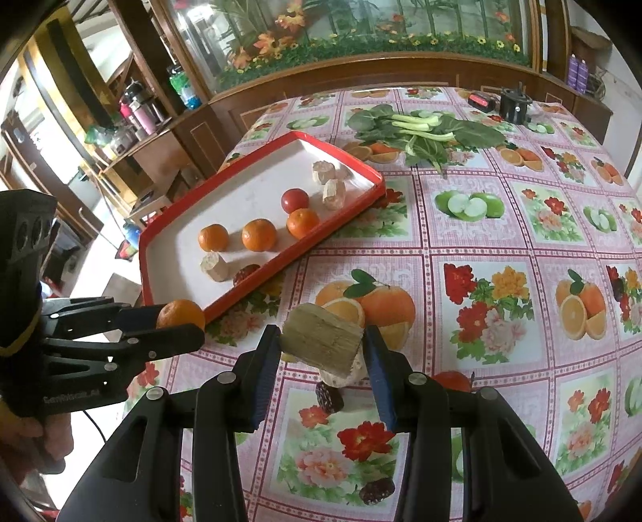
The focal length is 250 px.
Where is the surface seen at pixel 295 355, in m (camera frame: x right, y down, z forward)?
(-0.012, 0.042, 0.113)

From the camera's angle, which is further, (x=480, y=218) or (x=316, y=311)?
(x=480, y=218)

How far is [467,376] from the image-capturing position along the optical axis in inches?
5.98

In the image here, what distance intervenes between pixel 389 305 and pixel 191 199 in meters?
0.308

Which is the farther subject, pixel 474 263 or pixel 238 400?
pixel 474 263

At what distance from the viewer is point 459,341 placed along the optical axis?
168 mm

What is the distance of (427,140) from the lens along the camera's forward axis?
0.966 ft

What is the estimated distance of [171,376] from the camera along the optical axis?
20.8 centimetres

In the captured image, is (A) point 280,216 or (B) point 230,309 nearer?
(B) point 230,309

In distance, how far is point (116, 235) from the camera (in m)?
1.700

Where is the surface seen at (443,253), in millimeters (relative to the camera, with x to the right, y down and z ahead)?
(117, -13, 212)

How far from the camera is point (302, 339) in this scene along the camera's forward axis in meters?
0.111

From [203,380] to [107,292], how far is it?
3.303ft

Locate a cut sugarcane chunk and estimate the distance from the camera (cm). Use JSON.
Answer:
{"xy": [323, 341], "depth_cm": 10.8}

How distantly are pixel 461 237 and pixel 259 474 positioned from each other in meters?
0.285

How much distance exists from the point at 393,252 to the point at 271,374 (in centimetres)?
17.1

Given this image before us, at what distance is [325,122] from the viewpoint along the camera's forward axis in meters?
0.405

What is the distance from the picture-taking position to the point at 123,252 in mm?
1668
